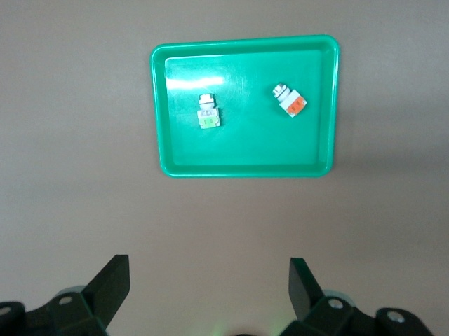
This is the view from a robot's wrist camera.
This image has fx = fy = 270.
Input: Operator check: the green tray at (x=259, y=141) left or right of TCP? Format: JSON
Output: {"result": "right"}
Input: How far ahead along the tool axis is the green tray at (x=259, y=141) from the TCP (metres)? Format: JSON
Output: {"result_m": 0.386}
